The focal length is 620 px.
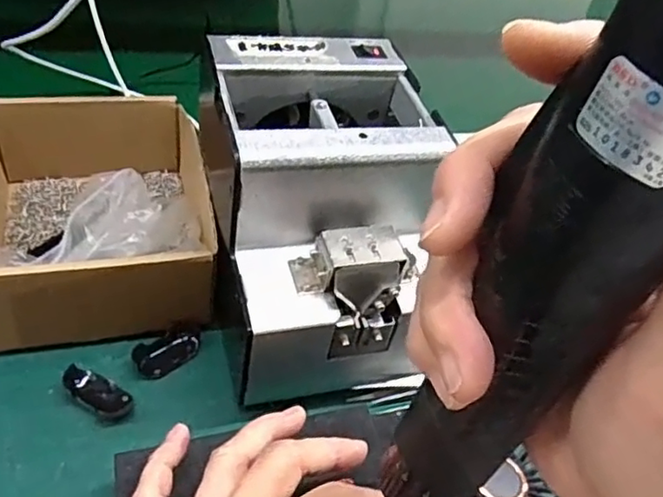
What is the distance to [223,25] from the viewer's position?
2.695 feet

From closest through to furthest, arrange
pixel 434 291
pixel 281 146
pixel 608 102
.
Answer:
pixel 608 102 < pixel 434 291 < pixel 281 146

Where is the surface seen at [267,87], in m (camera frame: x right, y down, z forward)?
(-0.039, -0.098, 0.376)

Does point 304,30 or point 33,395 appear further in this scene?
point 304,30

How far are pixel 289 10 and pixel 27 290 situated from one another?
0.998 metres

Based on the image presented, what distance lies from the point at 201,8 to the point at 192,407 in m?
0.583

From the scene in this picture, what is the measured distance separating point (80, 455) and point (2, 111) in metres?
0.247

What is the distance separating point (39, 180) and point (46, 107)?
2.49 inches

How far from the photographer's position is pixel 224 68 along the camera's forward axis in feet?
1.190

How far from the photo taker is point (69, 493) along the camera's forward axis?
0.330 meters

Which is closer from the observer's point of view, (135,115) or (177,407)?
(177,407)

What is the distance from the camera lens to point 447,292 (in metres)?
0.160

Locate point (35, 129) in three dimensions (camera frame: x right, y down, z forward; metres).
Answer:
(-0.219, -0.088, 0.460)

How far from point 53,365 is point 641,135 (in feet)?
1.193

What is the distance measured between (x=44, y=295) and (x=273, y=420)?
153mm

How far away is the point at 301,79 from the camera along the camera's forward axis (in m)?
0.383

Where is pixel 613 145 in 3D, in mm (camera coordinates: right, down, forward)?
(52, -19, 114)

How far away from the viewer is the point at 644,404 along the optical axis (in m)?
0.138

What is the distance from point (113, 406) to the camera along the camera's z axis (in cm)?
36.6

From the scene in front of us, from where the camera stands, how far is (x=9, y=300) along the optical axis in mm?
345

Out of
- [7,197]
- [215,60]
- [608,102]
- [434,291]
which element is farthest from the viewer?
[7,197]

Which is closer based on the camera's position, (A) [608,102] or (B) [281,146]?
(A) [608,102]

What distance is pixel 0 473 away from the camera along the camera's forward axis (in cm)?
33.3
